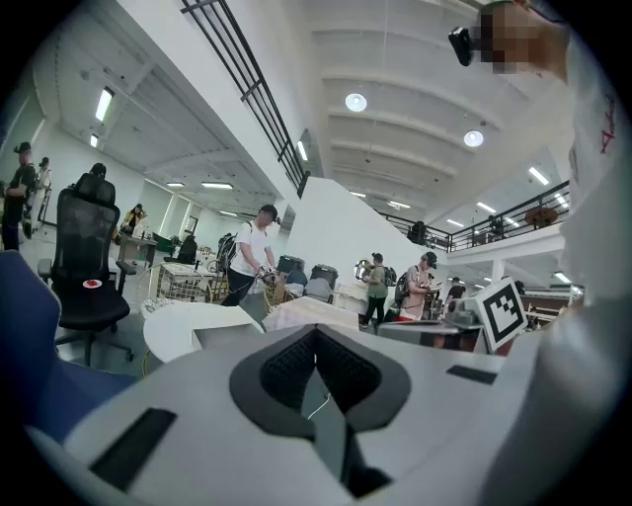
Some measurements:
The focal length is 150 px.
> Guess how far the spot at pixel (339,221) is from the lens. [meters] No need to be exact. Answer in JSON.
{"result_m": 4.18}
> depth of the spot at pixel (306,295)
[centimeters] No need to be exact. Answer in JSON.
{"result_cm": 234}
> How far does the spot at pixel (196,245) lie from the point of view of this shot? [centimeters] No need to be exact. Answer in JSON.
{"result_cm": 323}
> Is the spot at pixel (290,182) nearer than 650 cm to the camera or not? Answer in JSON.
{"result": true}
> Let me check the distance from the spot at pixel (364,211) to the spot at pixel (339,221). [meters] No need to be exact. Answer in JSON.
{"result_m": 0.81}
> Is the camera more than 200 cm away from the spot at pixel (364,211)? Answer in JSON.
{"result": true}
